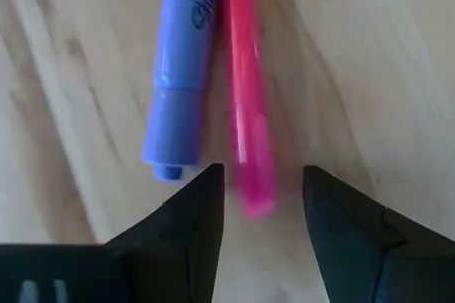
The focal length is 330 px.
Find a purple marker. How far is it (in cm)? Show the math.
Pixel: (172, 139)
Opposite edges: (156, 57), (206, 63)
Size in pixels = sqrt((206 - 156)**2 + (63 - 57)**2) = 50 px
True size ~ 1.6 cm
Depth = focal length * true size / size in pixels = 330 * 1.6 / 50 = 10.6 cm
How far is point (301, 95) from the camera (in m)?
0.111
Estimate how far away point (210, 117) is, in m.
0.113
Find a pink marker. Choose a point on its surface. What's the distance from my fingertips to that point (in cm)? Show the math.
Where the fingertips would meet: at (270, 182), depth ~ 11.0 cm
Pink marker: at (254, 178), depth ~ 10.4 cm
Ahead = object depth - fingertip depth = 10.4 - 11.0 = -0.6 cm
Right of the fingertips ~ -0.6 cm
Down from the fingertips ~ -0.2 cm
Total distance = sqrt(ahead**2 + right**2 + down**2) = sqrt((-0.6)**2 + (-0.6)**2 + (-0.2)**2) = 0.9 cm
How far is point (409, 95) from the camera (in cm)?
10.8
